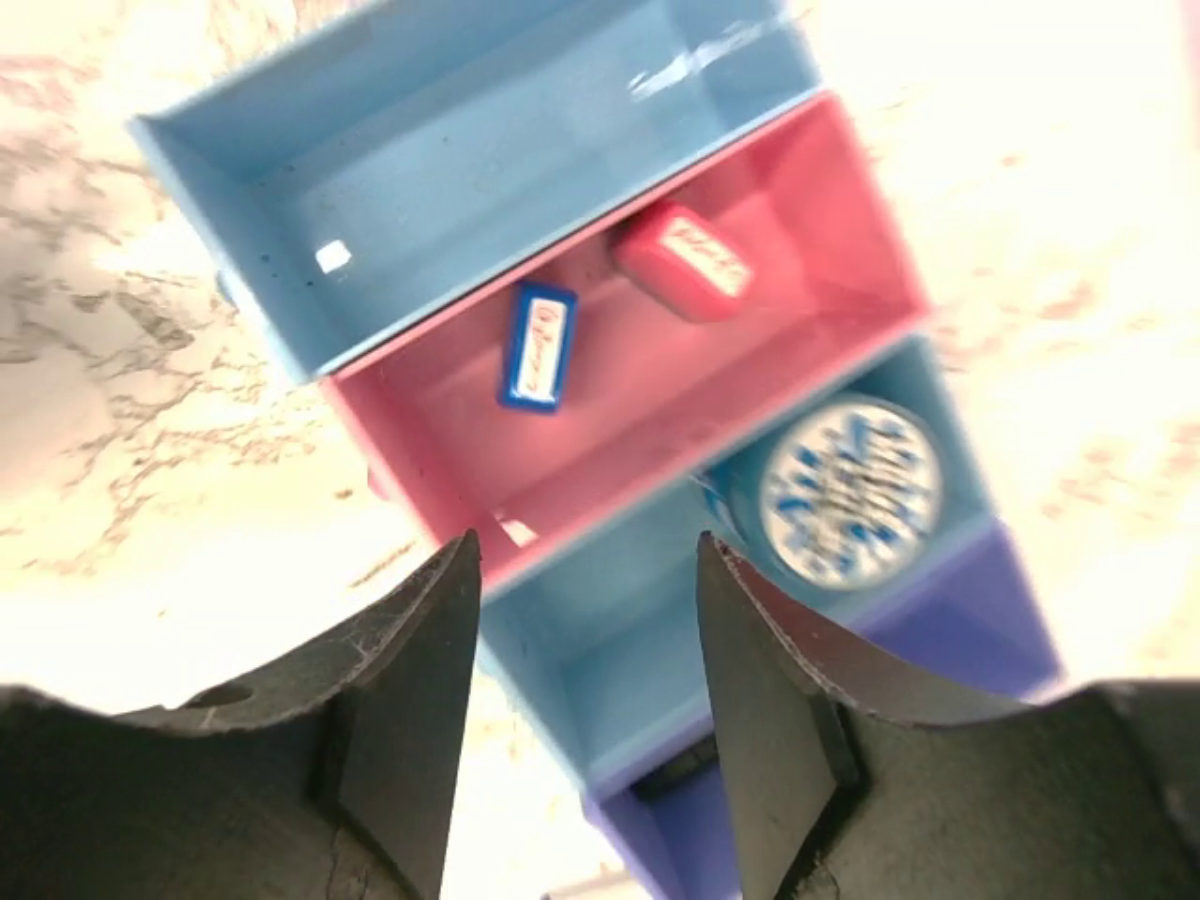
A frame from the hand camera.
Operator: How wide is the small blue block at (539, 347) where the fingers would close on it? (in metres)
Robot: 0.019
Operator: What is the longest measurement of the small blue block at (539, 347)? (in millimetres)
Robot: 37
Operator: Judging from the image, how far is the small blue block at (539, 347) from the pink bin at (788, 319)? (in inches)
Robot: 4.5
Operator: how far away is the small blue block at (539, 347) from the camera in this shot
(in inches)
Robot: 8.7
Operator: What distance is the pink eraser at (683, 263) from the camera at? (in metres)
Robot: 0.224
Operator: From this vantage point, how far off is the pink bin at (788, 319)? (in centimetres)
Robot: 28.7
